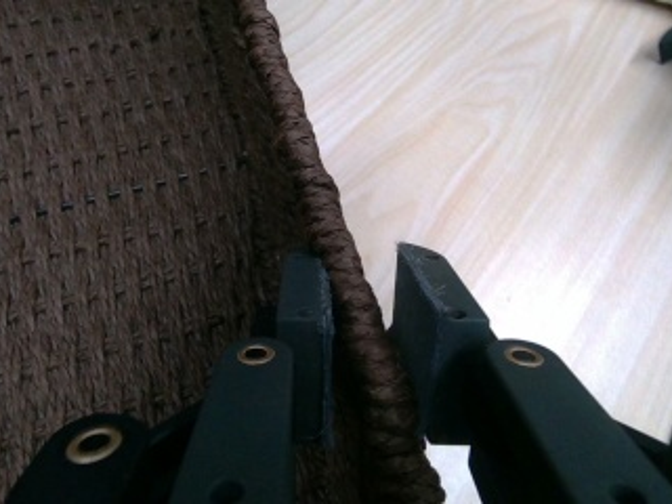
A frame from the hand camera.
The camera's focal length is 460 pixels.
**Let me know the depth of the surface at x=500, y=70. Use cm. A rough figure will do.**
30 centimeters

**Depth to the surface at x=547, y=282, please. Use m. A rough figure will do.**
0.24 meters

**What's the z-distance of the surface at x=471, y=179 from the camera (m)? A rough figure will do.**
0.26 meters

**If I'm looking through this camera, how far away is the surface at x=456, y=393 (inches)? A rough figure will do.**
3 inches

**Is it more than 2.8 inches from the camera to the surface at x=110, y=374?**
yes

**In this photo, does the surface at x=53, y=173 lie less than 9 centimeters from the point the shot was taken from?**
no

